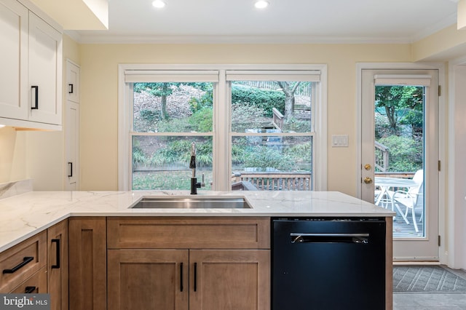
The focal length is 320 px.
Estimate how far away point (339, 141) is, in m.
3.320
